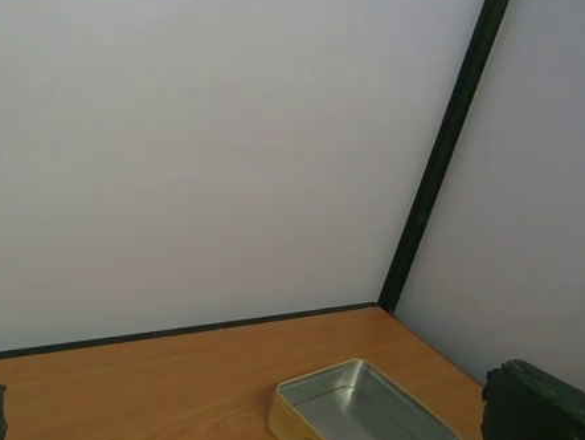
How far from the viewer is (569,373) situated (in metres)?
0.877

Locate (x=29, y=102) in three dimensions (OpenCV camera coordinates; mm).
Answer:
(-313, -140, 582)

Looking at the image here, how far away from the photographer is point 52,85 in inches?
23.15

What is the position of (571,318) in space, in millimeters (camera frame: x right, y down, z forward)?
(443, 157, 880)

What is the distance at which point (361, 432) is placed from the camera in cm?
72.3

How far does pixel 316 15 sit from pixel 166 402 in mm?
583

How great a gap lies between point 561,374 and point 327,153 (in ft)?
1.711

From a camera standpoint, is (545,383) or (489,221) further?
(489,221)

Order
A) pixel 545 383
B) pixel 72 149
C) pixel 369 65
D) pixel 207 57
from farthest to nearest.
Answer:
1. pixel 369 65
2. pixel 207 57
3. pixel 72 149
4. pixel 545 383

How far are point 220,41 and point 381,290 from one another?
0.670 metres

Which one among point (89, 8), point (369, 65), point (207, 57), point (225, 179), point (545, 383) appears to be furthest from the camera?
point (369, 65)

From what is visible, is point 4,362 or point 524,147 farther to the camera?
point 524,147

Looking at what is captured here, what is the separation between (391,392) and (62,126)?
57.4cm

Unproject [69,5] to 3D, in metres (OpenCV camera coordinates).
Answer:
(-0.256, -0.246, 0.563)

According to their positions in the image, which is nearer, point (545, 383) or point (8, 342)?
point (545, 383)

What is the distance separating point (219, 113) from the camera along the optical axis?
73.7 centimetres

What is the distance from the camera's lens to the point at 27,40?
552mm

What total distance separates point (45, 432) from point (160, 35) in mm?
497

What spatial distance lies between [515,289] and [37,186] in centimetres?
79.6

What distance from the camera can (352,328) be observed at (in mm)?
983

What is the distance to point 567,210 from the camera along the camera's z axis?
0.882 m

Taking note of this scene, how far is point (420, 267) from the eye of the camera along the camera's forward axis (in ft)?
3.617

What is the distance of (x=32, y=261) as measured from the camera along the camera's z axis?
66.7 cm
